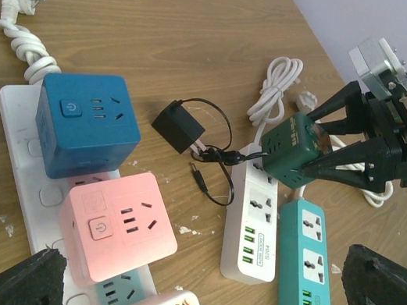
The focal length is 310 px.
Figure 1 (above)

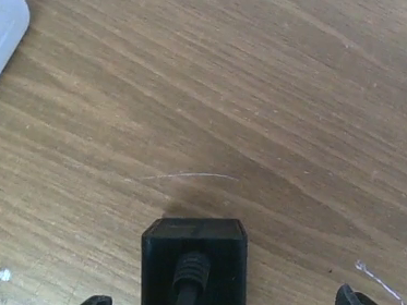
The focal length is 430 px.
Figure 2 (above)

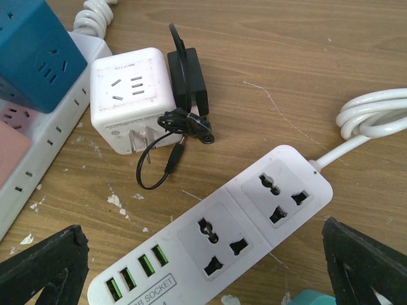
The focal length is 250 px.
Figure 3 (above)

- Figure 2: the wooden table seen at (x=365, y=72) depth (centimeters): 13
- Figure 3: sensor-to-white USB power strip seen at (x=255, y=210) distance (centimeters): 15
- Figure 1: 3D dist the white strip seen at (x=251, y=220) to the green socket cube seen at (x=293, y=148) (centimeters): 9
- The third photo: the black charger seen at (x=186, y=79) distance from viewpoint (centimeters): 20
